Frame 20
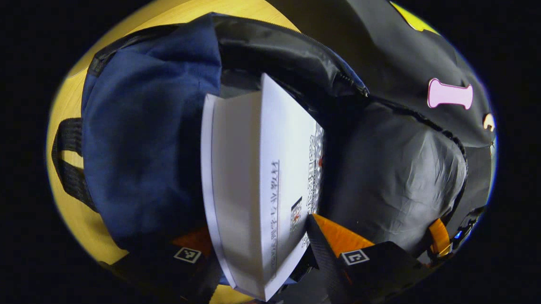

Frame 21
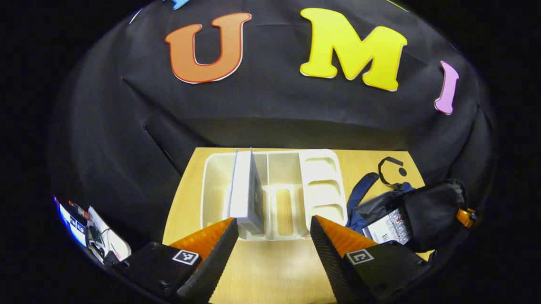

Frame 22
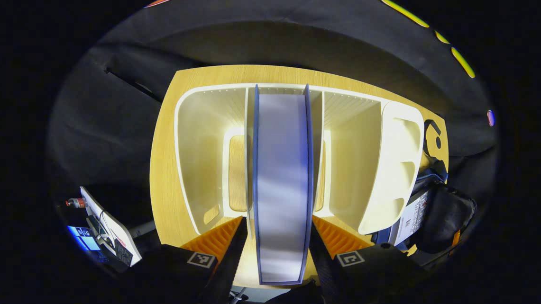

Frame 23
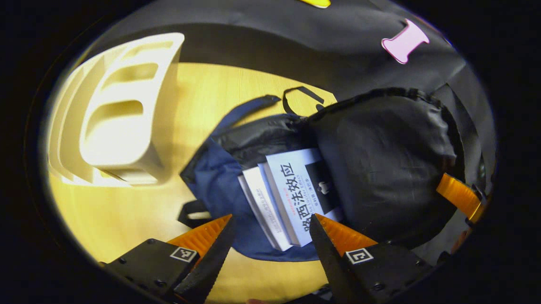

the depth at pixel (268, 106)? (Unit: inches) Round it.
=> 14
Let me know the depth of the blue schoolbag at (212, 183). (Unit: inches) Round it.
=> 9
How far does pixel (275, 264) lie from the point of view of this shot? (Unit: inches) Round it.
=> 8
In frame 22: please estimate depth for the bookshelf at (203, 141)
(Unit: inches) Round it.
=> 9
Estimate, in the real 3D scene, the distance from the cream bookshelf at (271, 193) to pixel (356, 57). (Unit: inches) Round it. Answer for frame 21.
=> 22
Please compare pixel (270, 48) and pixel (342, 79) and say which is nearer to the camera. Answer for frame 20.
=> pixel (270, 48)
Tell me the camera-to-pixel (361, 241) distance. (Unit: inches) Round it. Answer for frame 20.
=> 3
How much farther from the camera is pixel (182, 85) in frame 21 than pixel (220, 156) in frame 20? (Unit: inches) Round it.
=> 13
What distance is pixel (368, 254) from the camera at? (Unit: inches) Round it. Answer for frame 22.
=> 2
